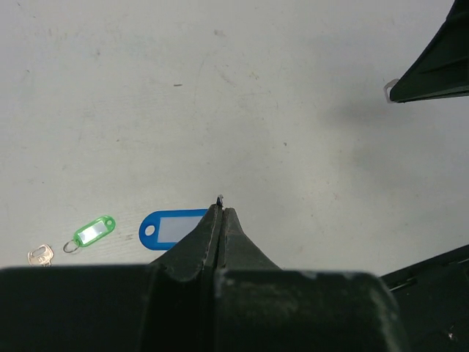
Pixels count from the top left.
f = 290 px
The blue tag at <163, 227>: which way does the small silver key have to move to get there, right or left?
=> Right.
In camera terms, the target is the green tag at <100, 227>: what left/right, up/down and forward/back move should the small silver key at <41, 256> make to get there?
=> 2.2 inches to the right, 1.1 inches up, 0.9 inches forward.
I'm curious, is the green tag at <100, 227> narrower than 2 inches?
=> Yes.
